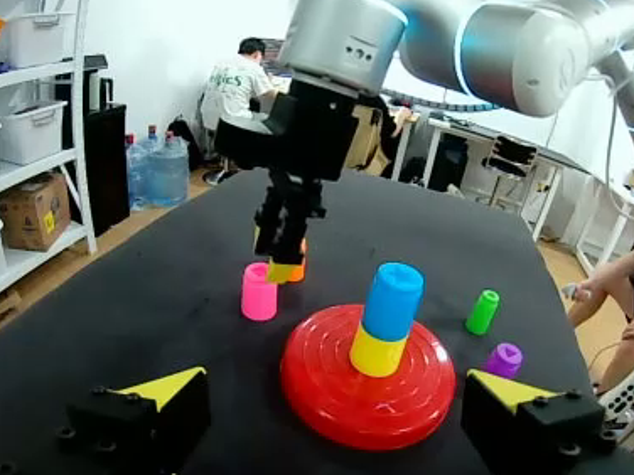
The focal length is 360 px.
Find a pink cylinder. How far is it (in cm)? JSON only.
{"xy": [260, 295], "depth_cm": 37.1}
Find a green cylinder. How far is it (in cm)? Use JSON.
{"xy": [484, 309], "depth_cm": 40.0}
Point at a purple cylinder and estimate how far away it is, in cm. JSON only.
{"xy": [505, 362], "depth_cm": 30.9}
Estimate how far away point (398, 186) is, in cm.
88.9
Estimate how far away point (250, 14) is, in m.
2.987
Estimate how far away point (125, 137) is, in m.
1.722
